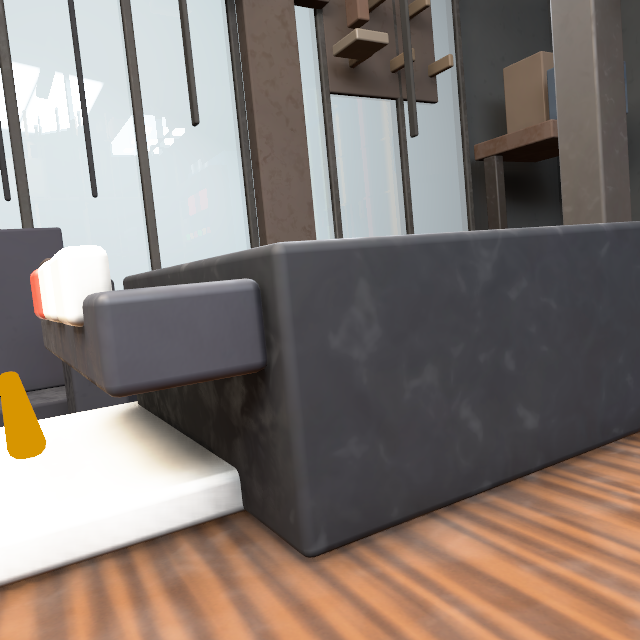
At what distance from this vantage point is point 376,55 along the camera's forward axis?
2231 millimetres

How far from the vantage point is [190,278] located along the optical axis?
1.563ft

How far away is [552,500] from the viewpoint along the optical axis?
1.336ft

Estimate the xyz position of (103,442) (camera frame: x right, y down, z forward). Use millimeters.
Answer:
(-212, 120, 552)

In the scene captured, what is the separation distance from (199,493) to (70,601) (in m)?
0.109

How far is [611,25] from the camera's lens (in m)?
1.148

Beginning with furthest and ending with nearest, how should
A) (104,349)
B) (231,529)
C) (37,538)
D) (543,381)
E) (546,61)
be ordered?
(546,61), (543,381), (231,529), (37,538), (104,349)

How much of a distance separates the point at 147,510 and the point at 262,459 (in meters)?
0.091

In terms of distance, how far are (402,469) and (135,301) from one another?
0.681ft

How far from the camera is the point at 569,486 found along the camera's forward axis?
429mm

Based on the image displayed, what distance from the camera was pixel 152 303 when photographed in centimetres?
31.7

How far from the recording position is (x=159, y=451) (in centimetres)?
50.3

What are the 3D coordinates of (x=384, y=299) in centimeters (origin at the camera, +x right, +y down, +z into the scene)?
(4.3, -1.4, 37.4)

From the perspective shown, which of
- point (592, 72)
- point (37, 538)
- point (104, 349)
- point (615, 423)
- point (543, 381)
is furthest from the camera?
point (592, 72)

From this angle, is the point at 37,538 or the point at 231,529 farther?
the point at 231,529

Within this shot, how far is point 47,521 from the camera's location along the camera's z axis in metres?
0.370

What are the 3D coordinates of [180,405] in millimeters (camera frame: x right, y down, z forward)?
(-137, 84, 552)

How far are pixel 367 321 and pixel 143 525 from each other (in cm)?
21.3

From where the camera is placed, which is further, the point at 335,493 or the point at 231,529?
the point at 231,529

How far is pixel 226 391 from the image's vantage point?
434mm

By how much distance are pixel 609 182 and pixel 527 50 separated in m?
1.974

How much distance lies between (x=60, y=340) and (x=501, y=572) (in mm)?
386

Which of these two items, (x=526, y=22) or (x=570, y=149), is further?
(x=526, y=22)
